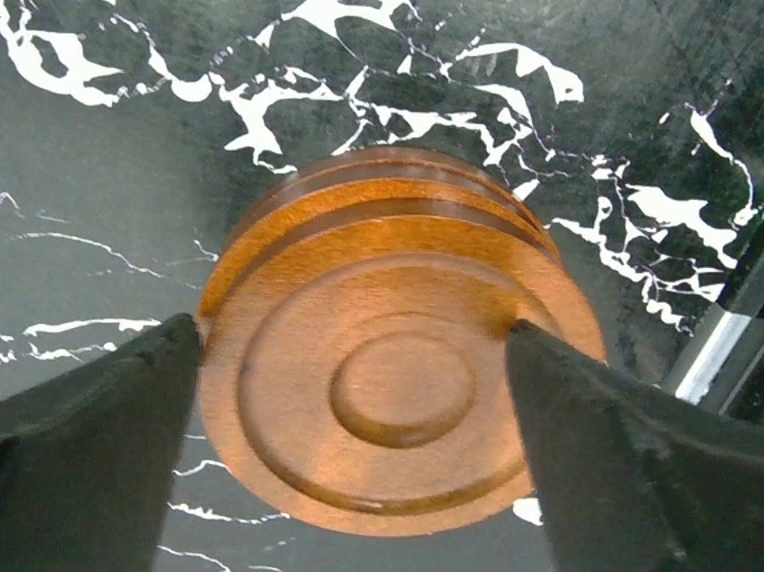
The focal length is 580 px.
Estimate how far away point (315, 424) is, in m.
0.160
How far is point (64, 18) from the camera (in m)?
0.141
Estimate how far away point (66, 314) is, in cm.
18.0
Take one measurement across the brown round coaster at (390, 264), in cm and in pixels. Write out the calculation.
Real size ≈ 11.4 cm
Edge pixels: (297, 518), (483, 177)
Size in pixels = √((483 − 297)² + (518 − 177)²) = 388 px
